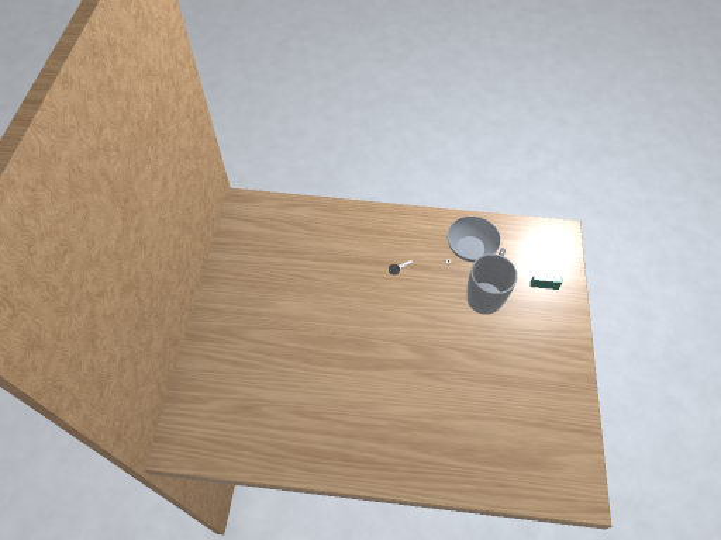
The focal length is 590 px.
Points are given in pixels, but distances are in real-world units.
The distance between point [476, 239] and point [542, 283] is 15.9 cm.
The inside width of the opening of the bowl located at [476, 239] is 10.2 cm.
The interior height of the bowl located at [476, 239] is 3.8 cm.
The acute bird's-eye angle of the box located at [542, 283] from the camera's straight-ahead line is 85°.
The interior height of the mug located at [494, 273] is 9.0 cm.
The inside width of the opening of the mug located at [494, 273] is 7.7 cm.
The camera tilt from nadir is 31°.
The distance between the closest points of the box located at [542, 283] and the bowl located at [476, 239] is 8.3 cm.
